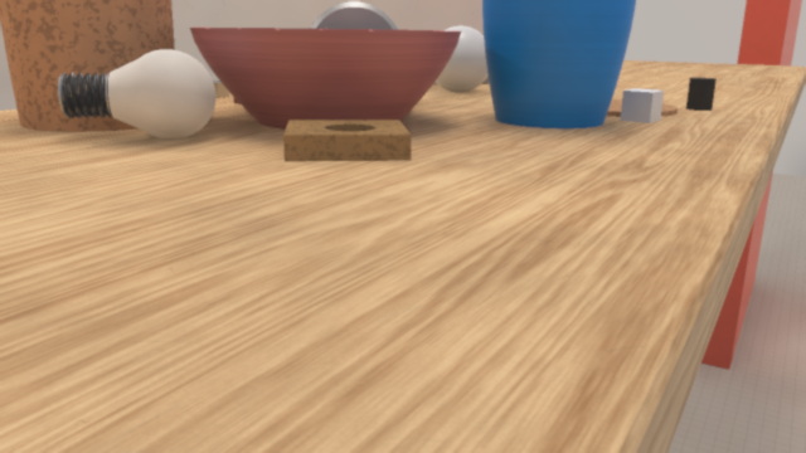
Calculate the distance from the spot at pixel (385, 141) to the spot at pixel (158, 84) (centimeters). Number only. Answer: 13.2
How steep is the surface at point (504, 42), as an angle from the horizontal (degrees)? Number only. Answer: 83
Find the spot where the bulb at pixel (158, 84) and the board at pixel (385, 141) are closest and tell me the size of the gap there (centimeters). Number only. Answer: 4.7
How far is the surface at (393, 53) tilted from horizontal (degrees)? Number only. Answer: 65
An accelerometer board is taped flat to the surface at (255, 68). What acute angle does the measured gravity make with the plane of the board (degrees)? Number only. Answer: 31
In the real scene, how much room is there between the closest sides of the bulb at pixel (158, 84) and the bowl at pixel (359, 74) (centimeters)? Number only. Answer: 1.6
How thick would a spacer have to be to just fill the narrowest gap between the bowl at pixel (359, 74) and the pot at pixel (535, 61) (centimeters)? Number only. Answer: 1.8
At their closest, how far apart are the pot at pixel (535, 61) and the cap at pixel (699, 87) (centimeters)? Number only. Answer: 11.7
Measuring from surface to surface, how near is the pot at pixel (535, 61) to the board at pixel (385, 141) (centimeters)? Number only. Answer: 10.9
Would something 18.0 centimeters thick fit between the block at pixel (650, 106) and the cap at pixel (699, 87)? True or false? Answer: false
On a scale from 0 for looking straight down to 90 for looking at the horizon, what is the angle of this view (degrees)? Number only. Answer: 74
